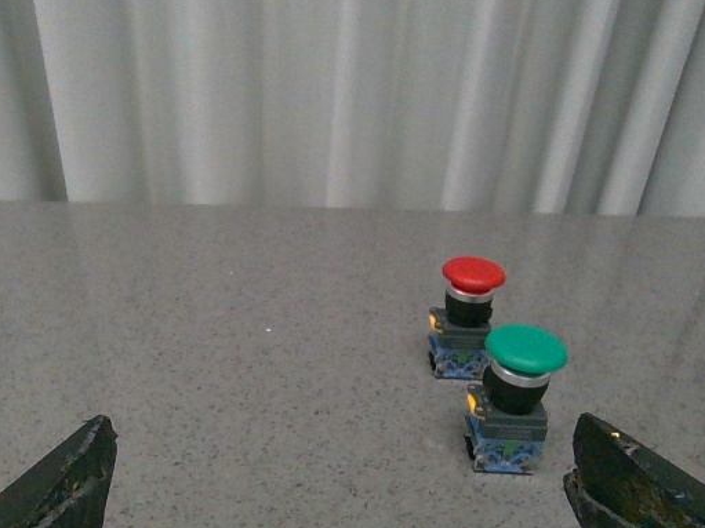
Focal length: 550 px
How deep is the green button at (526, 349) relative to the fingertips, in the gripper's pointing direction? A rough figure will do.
Approx. 14 cm.
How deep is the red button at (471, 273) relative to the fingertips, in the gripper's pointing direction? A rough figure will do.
Approx. 23 cm.
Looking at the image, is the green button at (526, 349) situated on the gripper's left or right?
Right.
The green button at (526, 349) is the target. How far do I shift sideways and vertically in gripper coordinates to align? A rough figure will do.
Right by 10 cm, down by 8 cm.
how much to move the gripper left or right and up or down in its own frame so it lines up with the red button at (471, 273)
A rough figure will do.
Right by 11 cm, down by 8 cm.
